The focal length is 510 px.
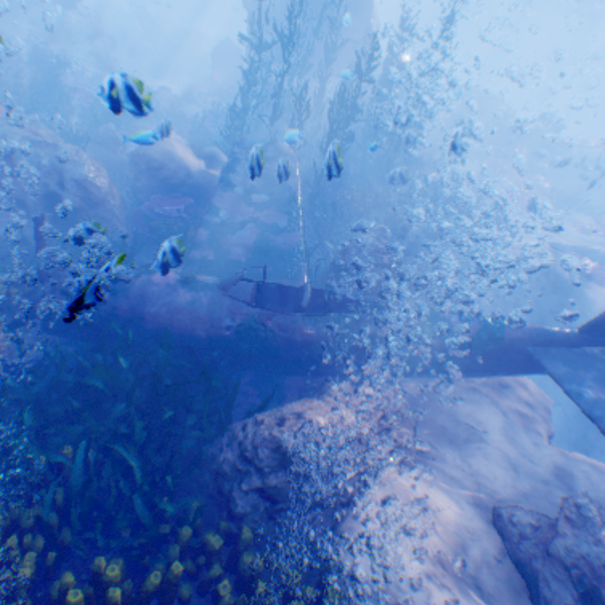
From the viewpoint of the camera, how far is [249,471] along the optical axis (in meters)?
6.25

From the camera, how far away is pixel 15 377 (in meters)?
7.42

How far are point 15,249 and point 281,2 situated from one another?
67.1 ft

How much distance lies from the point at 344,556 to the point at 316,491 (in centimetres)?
74

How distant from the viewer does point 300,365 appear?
339 inches

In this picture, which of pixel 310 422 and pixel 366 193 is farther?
pixel 366 193

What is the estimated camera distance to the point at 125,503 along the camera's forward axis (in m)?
5.93

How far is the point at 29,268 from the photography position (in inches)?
413

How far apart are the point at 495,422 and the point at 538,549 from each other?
7.74ft

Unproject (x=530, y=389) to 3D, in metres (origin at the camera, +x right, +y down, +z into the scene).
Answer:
(4.01, 1.47, 9.27)

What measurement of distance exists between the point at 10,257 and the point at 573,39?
88521 millimetres

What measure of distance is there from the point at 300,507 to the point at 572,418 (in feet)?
46.5

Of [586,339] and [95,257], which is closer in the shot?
[586,339]

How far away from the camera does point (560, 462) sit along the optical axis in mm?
7930

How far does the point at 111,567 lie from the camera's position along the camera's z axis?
521cm

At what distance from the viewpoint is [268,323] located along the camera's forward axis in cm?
828

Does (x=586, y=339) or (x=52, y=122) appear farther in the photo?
(x=52, y=122)

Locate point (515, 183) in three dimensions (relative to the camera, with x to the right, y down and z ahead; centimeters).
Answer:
(1092, -617, 2581)

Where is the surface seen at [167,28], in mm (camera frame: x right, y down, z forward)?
(-11522, -23540, 41595)

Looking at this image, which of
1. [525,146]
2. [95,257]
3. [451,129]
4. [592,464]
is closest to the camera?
[592,464]

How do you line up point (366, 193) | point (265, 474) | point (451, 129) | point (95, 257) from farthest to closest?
point (451, 129) → point (366, 193) → point (95, 257) → point (265, 474)

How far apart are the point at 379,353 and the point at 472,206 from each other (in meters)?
13.9

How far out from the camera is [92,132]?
1873 cm
